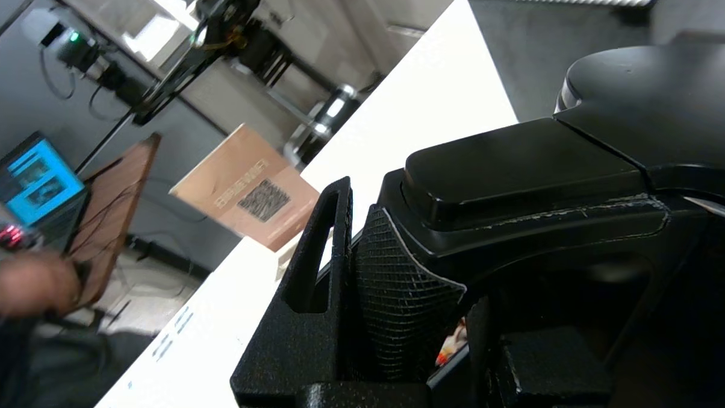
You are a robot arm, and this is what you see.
Which has the larger distance to the camera, the spot at (252,101) or the spot at (536,56)?
A) the spot at (252,101) B) the spot at (536,56)
=> A
Find the depth of the spot at (244,273).
A) 1.128 meters B) 0.520 meters
=> B
Kindly provide the distance between the spot at (141,372) and the spot at (291,237).
A) 0.094 meters B) 0.290 meters C) 0.165 meters
=> B
Tell me the distance from the camera to the spot at (273,228).
A) 0.300 meters B) 0.473 meters C) 0.191 meters
=> B
Which is at less depth: the spot at (53,203) or the spot at (141,372)?
A) the spot at (53,203) B) the spot at (141,372)
=> B
how far away is the spot at (291,237) from the camera in this shot
A) 1.058 meters B) 0.499 meters C) 2.243 meters D) 4.754 meters
=> B
From the spot at (53,203), how far is the spot at (252,101)?
A) 0.798 meters B) 1.273 meters
=> A
